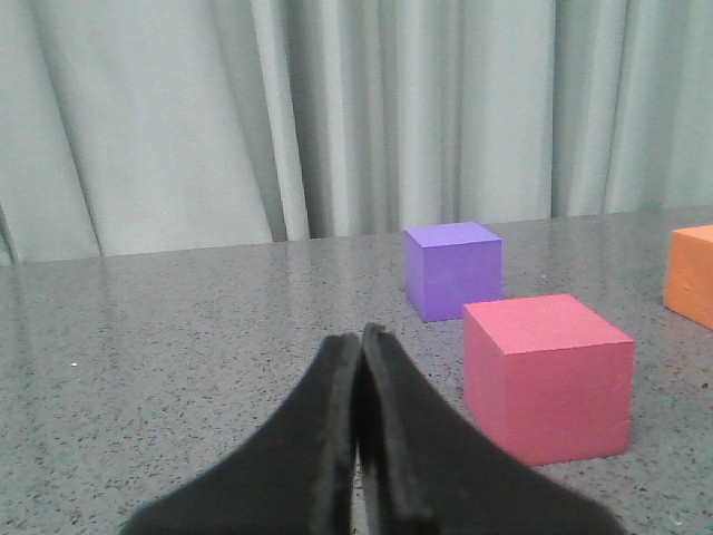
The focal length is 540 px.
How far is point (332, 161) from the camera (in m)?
0.657
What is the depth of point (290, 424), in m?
0.080
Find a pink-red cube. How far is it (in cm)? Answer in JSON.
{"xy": [548, 367], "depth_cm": 24.0}
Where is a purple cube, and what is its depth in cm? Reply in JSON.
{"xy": [453, 259], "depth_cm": 40.1}
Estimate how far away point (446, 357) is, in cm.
35.7
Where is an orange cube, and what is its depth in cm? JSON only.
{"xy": [689, 281], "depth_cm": 38.7}
